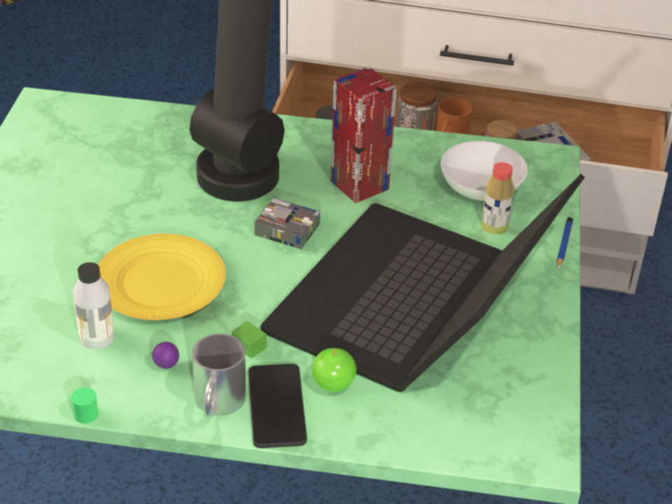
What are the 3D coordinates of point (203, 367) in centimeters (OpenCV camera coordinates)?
(-17.3, 15.0, 168.4)

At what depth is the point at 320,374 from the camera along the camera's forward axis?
1743 millimetres

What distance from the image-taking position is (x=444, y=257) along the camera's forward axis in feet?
6.490

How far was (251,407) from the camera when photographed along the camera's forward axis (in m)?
1.736

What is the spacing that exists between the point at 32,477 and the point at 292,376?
975mm

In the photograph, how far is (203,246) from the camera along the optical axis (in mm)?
1977

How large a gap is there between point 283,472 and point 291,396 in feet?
2.825

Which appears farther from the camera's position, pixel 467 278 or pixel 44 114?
pixel 44 114

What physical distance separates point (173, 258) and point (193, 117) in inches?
9.52

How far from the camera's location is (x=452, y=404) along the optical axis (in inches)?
69.38

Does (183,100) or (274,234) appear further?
(183,100)

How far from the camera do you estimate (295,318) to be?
1866 mm

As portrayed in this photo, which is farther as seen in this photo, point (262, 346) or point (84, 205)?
point (84, 205)

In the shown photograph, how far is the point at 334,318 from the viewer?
1.869 meters

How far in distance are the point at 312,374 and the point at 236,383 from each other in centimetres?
11.4

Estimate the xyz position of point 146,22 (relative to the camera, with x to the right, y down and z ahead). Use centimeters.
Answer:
(-57.0, -69.2, 389.3)

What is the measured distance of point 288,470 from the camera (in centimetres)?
258.1

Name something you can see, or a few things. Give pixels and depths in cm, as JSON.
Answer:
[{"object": "plate", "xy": [162, 276], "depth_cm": 193.9}, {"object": "bottle", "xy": [93, 308], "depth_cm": 177.3}]
